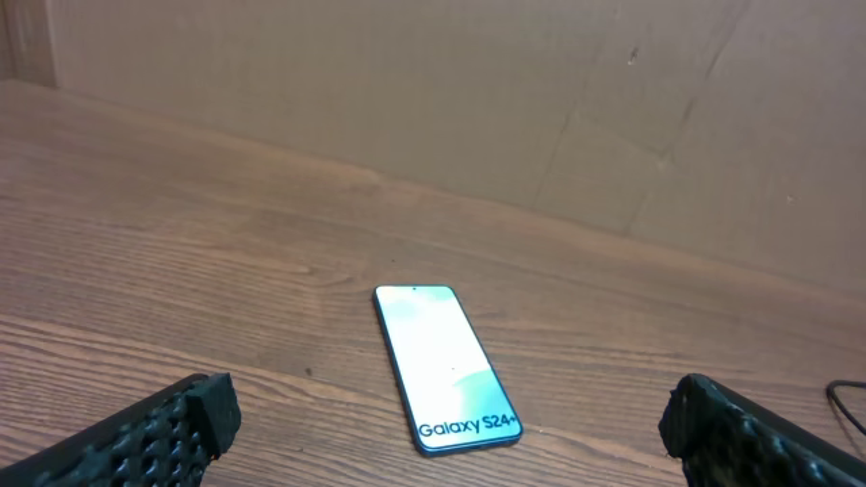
> how much do we translate the arm in the plane normal to the approach direction to target the phone seen at 462,414
(A) right: 1.9 centimeters, up: 15.7 centimeters
(B) right: 1.9 centimeters, down: 15.7 centimeters
(B) right: 1.9 centimeters, down: 15.7 centimeters
> Looking down the gripper's axis, how far ahead of the tips is the phone seen at 462,414?
(A) 43.0 centimeters
(B) 14.1 centimeters
(C) 24.6 centimeters
(D) 75.1 centimeters
(B) 14.1 centimeters
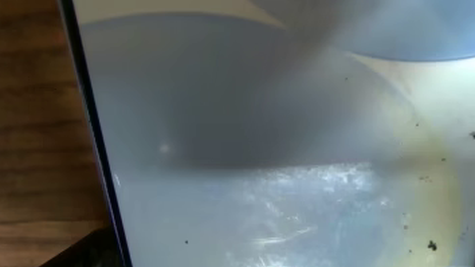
> how much do we translate the arm in the plane normal to the approach direction to target the phone seen at 320,36
(A) right: 0.6 centimeters, down: 5.0 centimeters
(B) right: 0.6 centimeters, up: 5.0 centimeters
(B) right: 0.6 centimeters, up: 5.0 centimeters
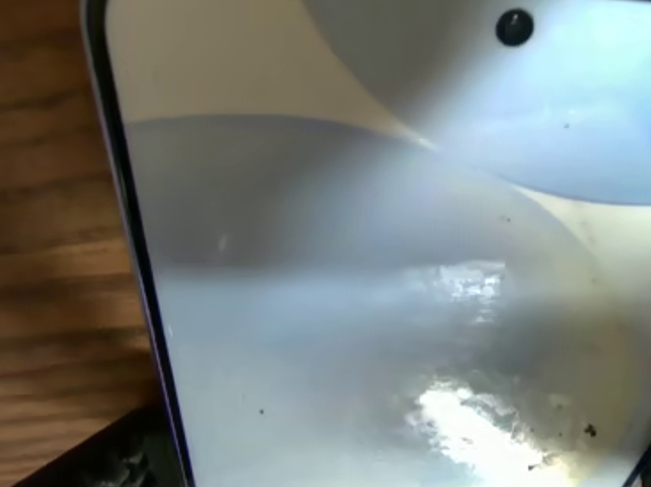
> how much do we translate the arm in the plane normal to the approach direction to target the phone seen at 481,160
(A) right: 1.0 centimeters, up: 5.2 centimeters
(B) right: 1.0 centimeters, down: 5.2 centimeters
(A) right: 1.0 centimeters, up: 5.2 centimeters
